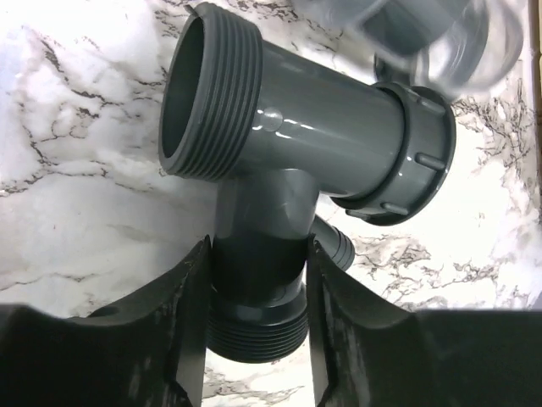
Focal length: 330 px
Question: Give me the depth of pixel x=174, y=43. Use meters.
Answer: 0.13 meters

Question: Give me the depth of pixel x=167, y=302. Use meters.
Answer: 0.08 meters

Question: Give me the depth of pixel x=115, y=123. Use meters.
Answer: 0.13 meters

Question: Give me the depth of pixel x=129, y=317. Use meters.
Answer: 0.07 meters

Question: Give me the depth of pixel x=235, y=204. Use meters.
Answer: 0.12 meters

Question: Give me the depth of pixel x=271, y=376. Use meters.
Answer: 0.23 meters

